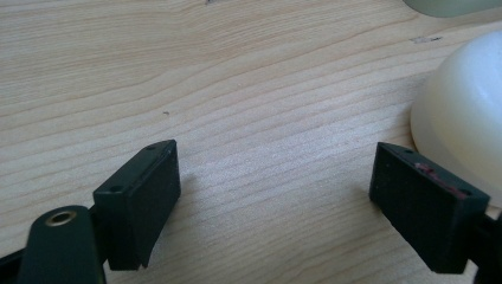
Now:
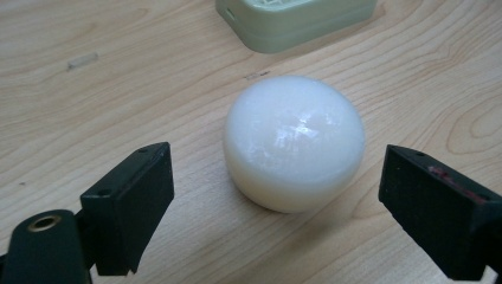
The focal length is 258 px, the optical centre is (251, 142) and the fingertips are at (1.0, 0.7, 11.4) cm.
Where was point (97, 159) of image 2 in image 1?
[246, 101]
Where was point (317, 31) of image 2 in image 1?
out of view
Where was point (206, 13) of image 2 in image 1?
out of view
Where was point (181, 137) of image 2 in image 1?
[342, 94]
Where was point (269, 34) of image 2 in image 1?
out of view
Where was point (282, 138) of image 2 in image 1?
out of view
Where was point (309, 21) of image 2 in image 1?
out of view
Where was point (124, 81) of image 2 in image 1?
[270, 23]
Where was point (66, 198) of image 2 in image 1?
[215, 137]
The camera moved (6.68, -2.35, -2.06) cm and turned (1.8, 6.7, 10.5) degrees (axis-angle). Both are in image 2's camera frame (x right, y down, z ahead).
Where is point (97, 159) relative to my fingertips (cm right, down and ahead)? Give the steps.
In image 1: (246, 101)
Lens distortion: small
Corrected for the turn = (246, 101) rotated by (-1.8, -6.7, -10.5) degrees = (209, 113)
Shift in x = 209 − 97 = 112 px
Pixels from centre = 209 − 251 = -42 px
Depth = (focal length × move right − pixels from centre × move ahead) / shift = (258 × 6.68 − (-42) × (-2.06)) / 112 = (1723.44 − 86.52) / 112 = 1636.92 / 112 = 14.6 cm
Right of the camera = (x − centre x) × depth / focal length = (97 − 251) × 14.6 / 258 = -8.7 cm
Down from the camera = (y − centre y) × depth / focal length = (159 − 142) × 14.6 / 258 = 1.0 cm
Offset = (right, down, depth) − fingertips = (-8.7, 1.0, 14.6) − (1.0, 0.7, 11.4) = (-9.7, 0.3, 3.2) cm
If I closed now, would that point be between the fingertips? no
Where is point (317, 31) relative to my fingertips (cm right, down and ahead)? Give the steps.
In image 1: out of view, so can't triangulate
Estimated depth ≈ 19.2 cm
Right of the camera = (x − centre x) × depth / focal length = (317 − 251) × 19.2 / 258 = 4.9 cm
Down from the camera = (y − centre y) × depth / focal length = (31 − 142) × 19.2 / 258 = -8.3 cm
Offset = (right, down, depth) − fingertips = (4.9, -8.3, 19.2) − (1.0, 0.7, 11.4) = (3.9, -9.0, 7.8) cm
If I closed now, would that point be between the fingertips? no
